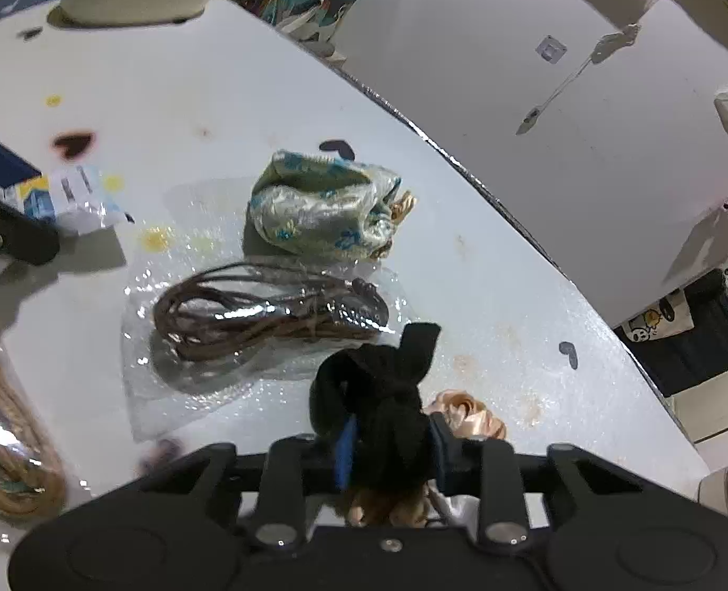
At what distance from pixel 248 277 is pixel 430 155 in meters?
0.256

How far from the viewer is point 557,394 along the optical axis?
0.273m

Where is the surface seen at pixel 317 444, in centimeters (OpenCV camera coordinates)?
(-1.2, 3.7, 9.3)

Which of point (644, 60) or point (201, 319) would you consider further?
point (644, 60)

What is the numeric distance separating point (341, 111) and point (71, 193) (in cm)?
25.3

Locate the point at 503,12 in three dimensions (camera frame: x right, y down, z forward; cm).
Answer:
(30.3, -67.1, 69.5)

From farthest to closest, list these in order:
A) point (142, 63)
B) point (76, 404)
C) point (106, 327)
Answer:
point (142, 63) > point (106, 327) > point (76, 404)

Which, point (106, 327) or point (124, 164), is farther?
point (124, 164)

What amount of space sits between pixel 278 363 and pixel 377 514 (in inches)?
3.35

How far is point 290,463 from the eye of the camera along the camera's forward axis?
0.258 ft

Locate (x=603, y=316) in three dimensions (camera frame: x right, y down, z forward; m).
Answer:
(0.692, 0.052, 0.983)

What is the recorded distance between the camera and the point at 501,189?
0.951 meters

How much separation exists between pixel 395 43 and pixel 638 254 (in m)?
0.839

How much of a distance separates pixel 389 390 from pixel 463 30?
0.955 m

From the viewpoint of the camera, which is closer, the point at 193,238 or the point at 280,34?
the point at 193,238

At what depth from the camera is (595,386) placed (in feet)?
0.999

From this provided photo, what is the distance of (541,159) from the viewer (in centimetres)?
85.6

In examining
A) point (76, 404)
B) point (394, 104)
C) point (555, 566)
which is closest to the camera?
point (555, 566)

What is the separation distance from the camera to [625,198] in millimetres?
780

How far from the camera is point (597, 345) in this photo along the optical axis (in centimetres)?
34.0

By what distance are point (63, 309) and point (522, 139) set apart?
0.965 m

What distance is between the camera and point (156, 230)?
0.190 m

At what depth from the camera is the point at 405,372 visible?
0.150 metres
